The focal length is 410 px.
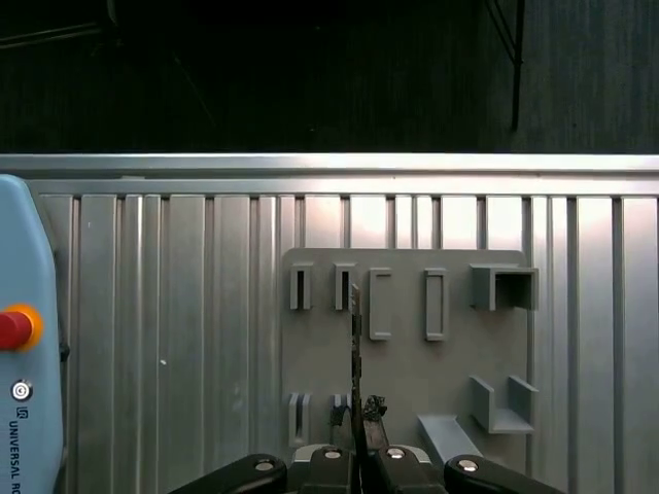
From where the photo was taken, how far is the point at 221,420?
13.89 inches

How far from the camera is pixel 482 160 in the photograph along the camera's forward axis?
353 mm

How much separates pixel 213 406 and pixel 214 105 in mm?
999

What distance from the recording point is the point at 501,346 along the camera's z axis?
0.345 meters

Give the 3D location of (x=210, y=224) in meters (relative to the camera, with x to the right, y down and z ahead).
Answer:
(-0.103, -0.024, 0.358)

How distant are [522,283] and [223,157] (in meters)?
0.269

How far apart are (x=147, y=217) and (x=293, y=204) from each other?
0.422ft

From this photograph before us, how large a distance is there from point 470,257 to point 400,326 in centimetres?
8.3

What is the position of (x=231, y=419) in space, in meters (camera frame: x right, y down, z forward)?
(-0.084, 0.145, 0.353)

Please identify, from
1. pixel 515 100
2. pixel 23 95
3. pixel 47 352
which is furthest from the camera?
pixel 23 95

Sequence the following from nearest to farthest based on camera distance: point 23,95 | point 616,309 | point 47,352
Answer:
point 47,352, point 616,309, point 23,95

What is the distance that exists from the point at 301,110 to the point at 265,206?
0.875m

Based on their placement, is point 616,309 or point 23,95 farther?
point 23,95

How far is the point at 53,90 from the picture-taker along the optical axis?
1162 mm

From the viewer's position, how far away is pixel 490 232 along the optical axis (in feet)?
1.157

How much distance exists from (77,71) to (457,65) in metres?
1.088

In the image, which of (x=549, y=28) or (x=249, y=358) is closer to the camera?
(x=249, y=358)

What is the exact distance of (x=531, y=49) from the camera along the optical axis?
115.7 cm

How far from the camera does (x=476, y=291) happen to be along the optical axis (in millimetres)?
334

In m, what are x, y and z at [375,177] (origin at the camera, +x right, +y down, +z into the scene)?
(0.041, -0.065, 0.355)

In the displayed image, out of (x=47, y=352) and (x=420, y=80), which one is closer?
(x=47, y=352)

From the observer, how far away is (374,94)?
3.777 feet

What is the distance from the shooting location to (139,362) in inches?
13.93
